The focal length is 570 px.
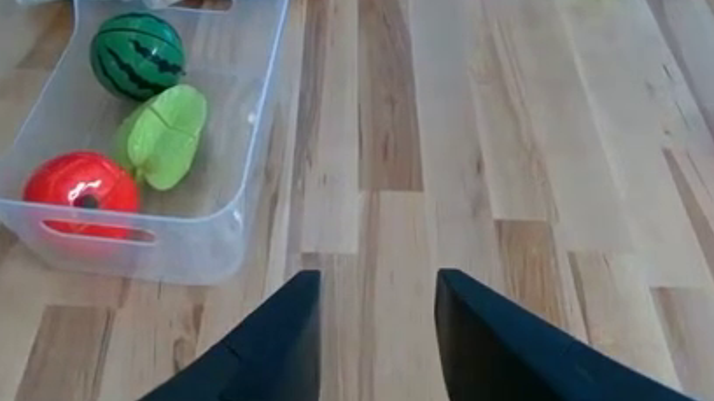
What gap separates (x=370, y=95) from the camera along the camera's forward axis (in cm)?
42.5

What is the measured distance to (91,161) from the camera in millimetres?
301

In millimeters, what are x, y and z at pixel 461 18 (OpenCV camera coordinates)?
(88, -156, 489)

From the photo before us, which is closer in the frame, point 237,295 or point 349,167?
point 237,295

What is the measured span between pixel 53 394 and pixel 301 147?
20.9 centimetres

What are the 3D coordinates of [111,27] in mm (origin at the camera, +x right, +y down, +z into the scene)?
(-159, -112, 358)

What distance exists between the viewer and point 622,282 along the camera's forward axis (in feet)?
1.159

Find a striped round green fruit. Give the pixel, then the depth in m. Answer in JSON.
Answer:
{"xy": [137, 55], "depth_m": 0.355}

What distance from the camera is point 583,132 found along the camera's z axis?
0.423m

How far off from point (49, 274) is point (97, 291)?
3.1cm

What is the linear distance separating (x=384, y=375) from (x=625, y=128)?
0.874 feet

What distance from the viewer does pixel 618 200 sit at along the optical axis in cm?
39.0

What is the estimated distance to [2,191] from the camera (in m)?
0.347

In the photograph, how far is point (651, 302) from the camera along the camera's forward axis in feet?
1.139

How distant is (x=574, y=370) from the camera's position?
0.220 feet

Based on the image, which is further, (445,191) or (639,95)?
(639,95)

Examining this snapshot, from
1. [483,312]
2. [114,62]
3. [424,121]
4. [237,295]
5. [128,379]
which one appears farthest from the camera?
[424,121]

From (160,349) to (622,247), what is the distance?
0.940 feet
